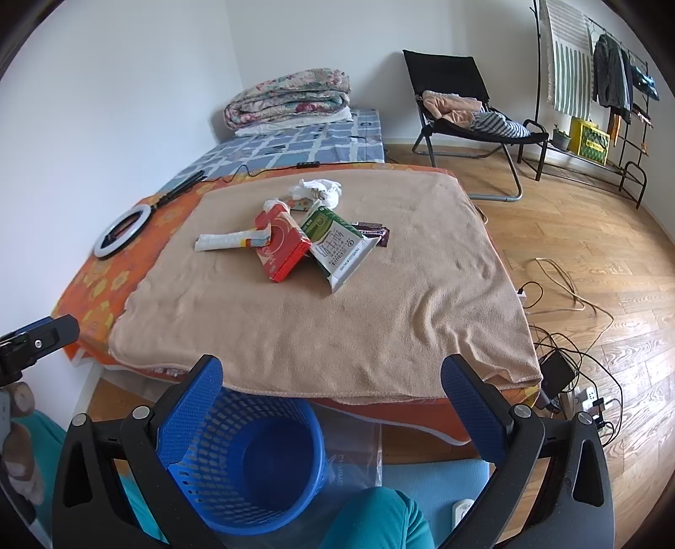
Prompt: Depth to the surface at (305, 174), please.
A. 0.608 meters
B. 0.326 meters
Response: A. 0.608 meters

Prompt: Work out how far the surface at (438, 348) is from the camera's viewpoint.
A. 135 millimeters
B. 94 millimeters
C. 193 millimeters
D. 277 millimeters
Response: D. 277 millimeters

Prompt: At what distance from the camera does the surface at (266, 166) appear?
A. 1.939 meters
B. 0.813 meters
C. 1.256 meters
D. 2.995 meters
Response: B. 0.813 meters

